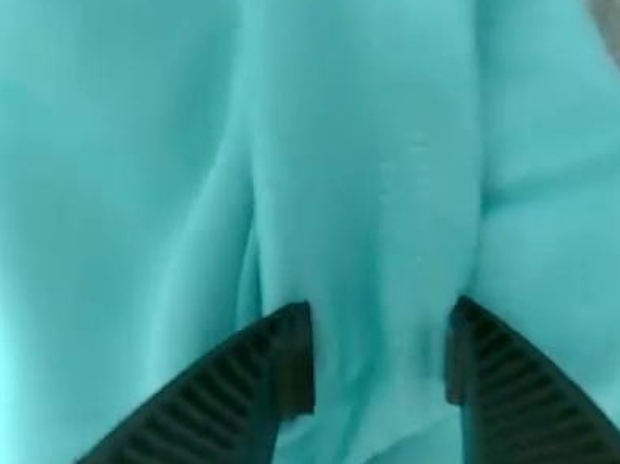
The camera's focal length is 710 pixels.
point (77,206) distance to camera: 14 cm
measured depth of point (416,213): 13 cm
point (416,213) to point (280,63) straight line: 4 cm
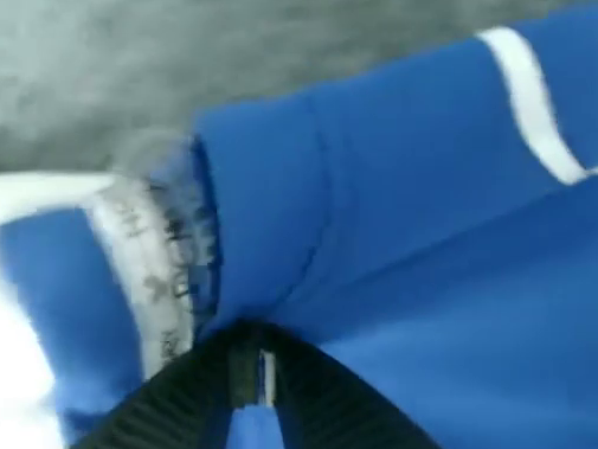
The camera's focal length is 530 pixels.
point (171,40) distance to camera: 10 cm
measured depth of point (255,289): 11 cm
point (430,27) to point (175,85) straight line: 5 cm
